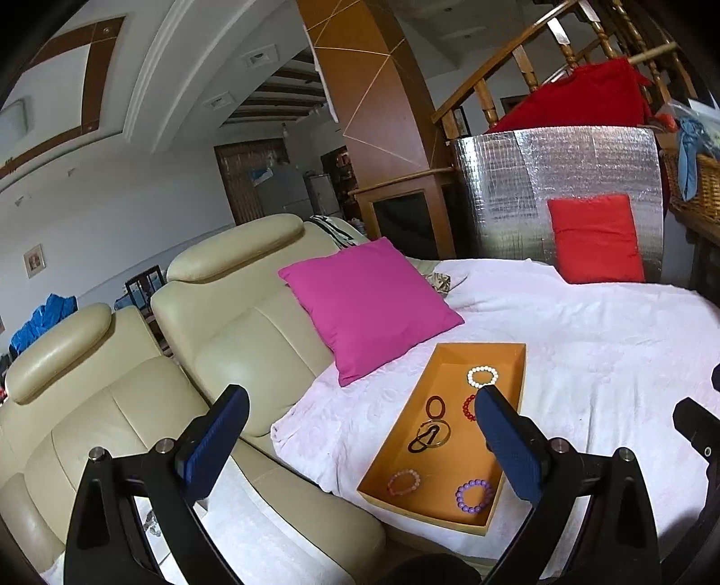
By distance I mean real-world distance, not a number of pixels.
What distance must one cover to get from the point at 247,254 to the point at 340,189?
4.753m

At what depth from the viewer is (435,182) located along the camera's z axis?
3.324 feet

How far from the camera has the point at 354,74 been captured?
0.915 m

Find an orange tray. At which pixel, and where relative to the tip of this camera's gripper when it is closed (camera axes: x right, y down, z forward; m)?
[450, 369], offset (0.203, 0.100, 0.447)

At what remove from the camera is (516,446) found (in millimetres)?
74

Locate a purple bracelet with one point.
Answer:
[474, 495]

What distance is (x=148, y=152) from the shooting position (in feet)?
8.915

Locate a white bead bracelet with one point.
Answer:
(483, 376)

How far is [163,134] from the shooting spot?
241.8cm

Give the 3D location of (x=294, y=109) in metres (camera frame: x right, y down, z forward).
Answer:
(-1.127, -3.487, 3.807)

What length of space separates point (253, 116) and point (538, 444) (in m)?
4.859

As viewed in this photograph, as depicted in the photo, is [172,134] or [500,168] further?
[172,134]

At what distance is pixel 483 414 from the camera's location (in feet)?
0.329

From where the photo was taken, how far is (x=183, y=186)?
329.0 cm

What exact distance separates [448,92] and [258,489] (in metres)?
5.287

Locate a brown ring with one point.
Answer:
(435, 406)

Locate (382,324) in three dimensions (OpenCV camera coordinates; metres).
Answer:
(0.058, 0.039, 0.684)

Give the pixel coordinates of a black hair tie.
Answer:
(430, 437)

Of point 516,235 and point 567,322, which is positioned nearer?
point 567,322

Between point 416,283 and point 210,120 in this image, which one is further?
point 210,120

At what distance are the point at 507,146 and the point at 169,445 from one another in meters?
1.335

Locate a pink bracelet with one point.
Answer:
(404,482)

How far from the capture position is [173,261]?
2.307 feet
